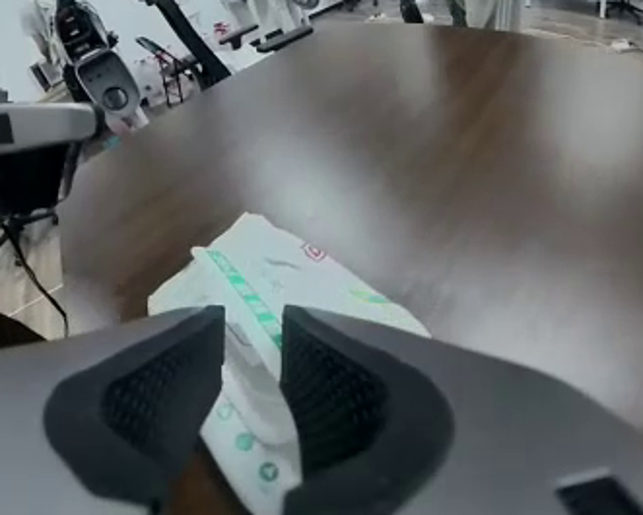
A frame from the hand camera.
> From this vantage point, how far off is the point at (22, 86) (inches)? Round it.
58 inches
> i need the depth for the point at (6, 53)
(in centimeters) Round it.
121 centimeters
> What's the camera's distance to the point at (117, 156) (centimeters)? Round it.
41 centimeters
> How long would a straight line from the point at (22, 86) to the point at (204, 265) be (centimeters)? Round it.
324 centimeters
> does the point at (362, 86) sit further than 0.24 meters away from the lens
yes
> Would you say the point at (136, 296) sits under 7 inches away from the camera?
no
